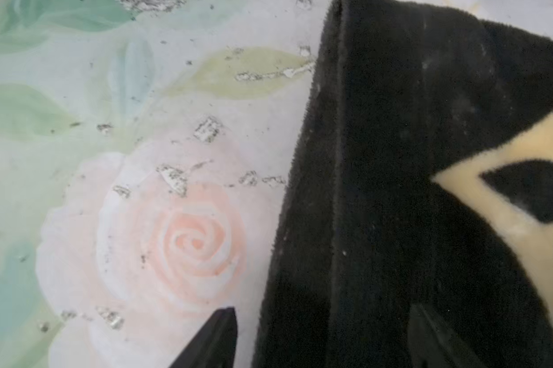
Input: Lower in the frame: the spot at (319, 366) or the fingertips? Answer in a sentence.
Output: In the frame, the spot at (319, 366) appears lower than the fingertips.
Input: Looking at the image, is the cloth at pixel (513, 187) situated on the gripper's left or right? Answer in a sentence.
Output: With respect to the fingers, the cloth at pixel (513, 187) is located on the right.
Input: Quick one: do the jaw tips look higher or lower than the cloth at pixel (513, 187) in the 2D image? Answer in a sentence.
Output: The jaw tips are lower in the 2D image.
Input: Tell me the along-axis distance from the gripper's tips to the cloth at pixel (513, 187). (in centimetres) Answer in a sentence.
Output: The forward distance from the fingertips along the tool axis to the cloth at pixel (513, 187) is 4.9 cm.
